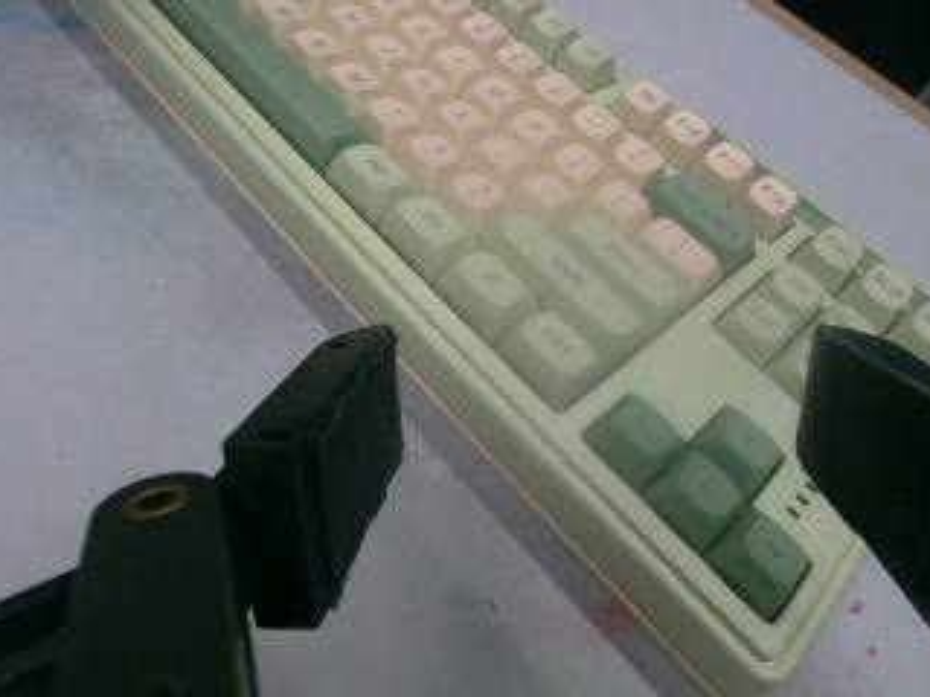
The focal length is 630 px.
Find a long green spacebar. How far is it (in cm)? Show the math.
Location: (297, 108)
Endpoints: (239, 92), (281, 51)
Size in the image = sqrt((281 - 239)^2 + (92 - 51)^2) = 59 px
True size ≈ 1.8 cm
Distance = focal length * true size / size in the image = 630 * 1.8 / 59 = 19.2 cm
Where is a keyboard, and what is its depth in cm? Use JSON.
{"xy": [533, 216], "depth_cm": 18.1}
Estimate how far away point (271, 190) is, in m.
0.173
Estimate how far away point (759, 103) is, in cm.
33.8
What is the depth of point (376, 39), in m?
0.205
